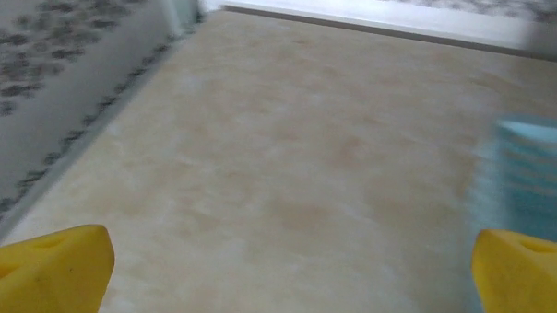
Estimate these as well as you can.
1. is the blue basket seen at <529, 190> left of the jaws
no
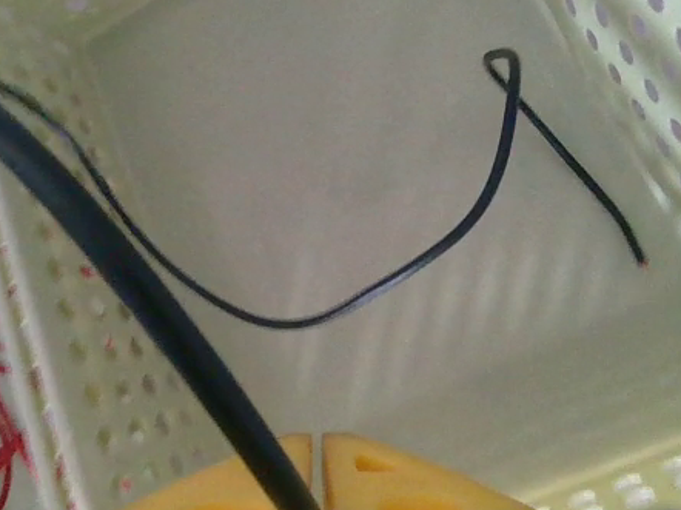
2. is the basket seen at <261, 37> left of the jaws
yes
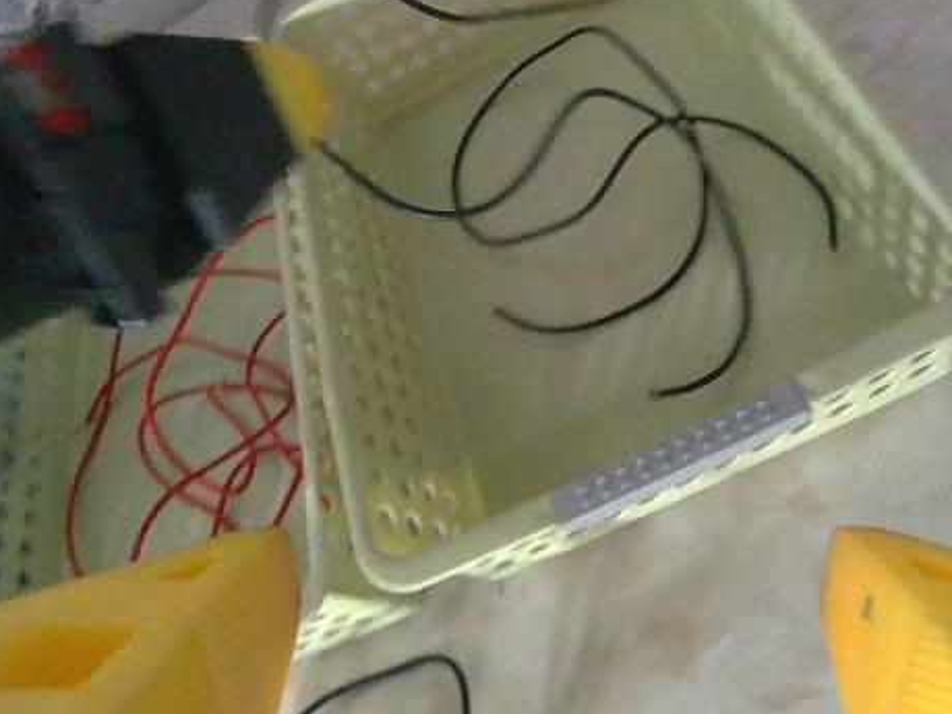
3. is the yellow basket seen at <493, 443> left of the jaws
yes
